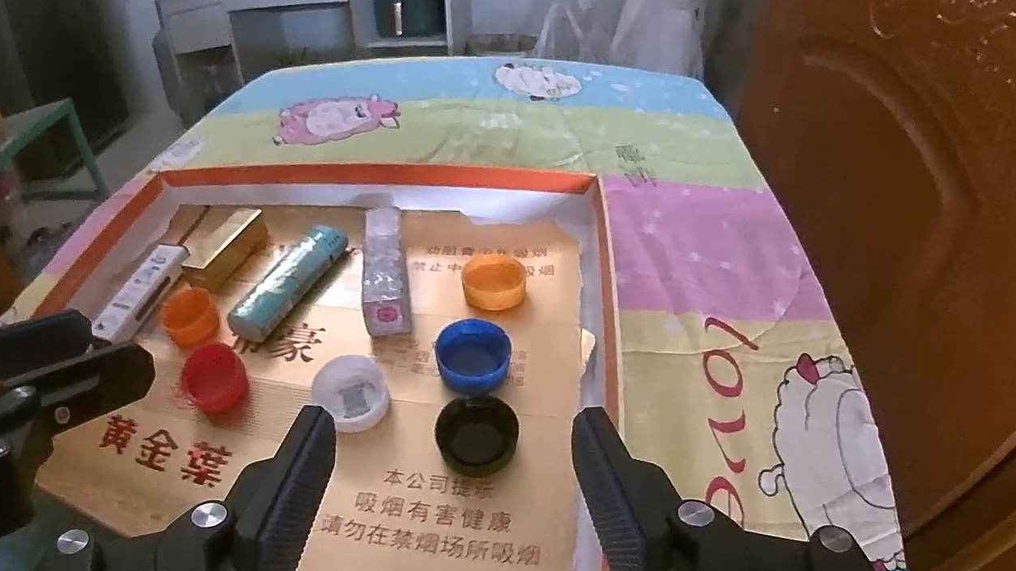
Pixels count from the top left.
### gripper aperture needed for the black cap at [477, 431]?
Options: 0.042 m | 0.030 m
0.030 m

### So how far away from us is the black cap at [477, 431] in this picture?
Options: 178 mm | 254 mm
178 mm

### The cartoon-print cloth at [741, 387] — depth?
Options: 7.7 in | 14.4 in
7.7 in

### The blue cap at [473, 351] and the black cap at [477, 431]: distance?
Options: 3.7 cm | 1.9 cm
3.7 cm

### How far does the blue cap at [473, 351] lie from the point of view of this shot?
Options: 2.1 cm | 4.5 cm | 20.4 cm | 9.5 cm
20.4 cm

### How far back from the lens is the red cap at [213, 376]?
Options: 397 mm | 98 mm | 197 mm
197 mm

